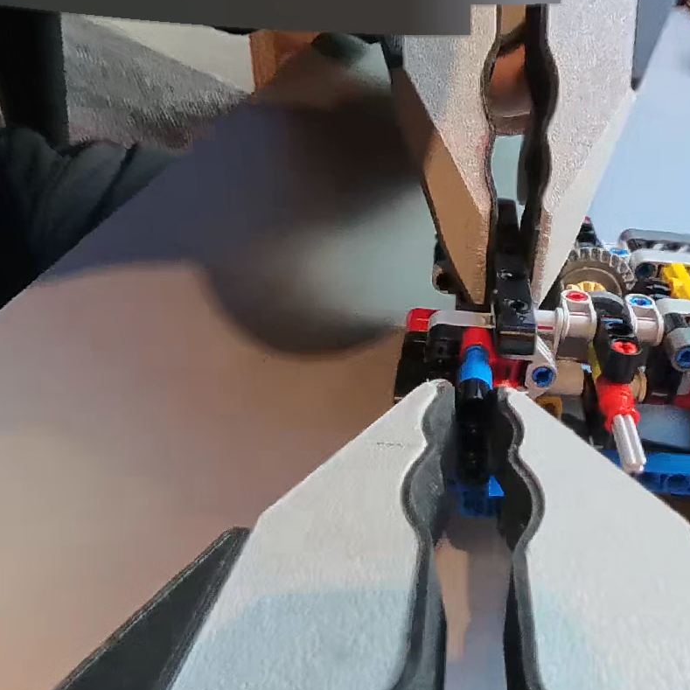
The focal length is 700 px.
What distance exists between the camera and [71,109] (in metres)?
1.40

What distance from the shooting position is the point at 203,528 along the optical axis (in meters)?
0.20

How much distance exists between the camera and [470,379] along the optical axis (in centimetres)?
14.6

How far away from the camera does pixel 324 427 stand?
225 millimetres

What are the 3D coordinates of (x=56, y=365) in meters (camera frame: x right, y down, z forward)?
(-0.085, 0.010, 0.237)

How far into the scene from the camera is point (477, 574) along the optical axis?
194mm

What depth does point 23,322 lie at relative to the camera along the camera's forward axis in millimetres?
247

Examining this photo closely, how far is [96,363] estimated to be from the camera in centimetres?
23.8

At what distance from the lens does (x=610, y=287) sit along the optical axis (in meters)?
0.19

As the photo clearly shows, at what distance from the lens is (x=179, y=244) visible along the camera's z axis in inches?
10.61
